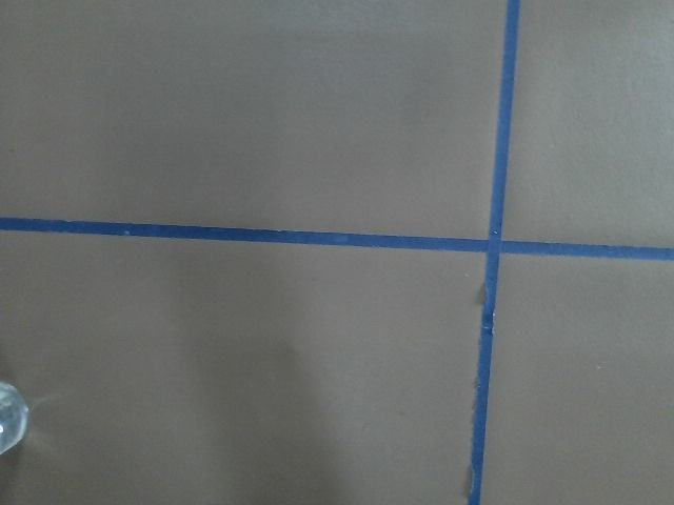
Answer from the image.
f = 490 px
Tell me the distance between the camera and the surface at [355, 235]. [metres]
0.383

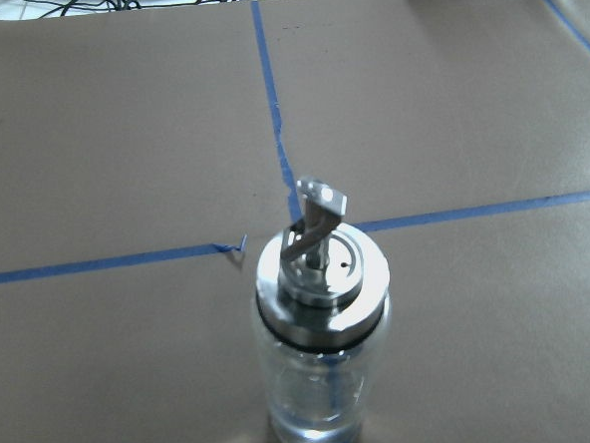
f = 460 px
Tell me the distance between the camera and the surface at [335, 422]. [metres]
0.231

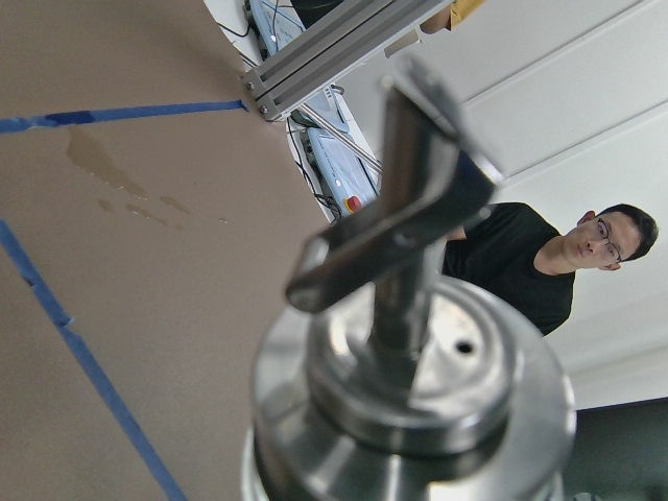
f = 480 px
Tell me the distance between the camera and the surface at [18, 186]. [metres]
0.298

